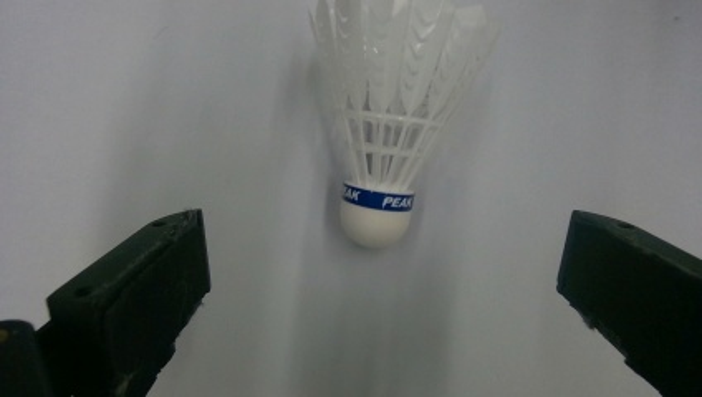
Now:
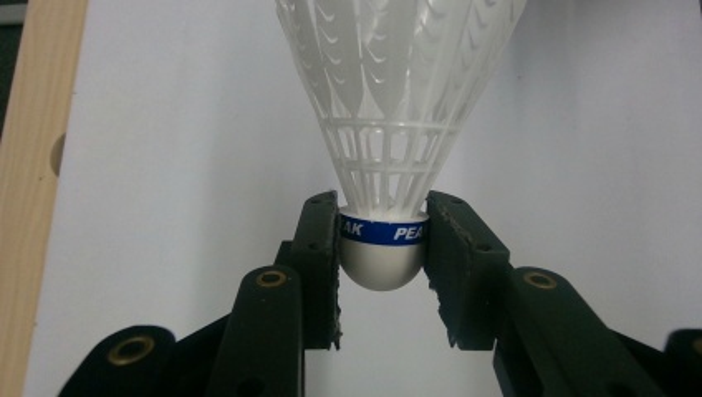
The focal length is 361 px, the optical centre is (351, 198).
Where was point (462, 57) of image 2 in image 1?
moved
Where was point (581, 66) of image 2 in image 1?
out of view
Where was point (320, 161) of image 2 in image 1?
[307, 129]
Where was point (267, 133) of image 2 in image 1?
[214, 67]
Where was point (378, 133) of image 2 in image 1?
moved
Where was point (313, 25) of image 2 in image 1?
moved
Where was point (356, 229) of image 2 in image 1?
on the gripper
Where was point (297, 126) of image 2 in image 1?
[270, 62]
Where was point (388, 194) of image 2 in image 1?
moved
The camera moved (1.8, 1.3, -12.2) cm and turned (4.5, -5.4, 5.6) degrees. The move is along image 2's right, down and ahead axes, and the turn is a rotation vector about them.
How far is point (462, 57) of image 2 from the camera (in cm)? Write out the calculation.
Match in image 1: it moved, so can't triangulate
Estimated depth ≈ 6.8 cm
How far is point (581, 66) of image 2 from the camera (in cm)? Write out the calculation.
Match in image 1: out of view, so can't triangulate
Estimated depth ≈ 26.0 cm
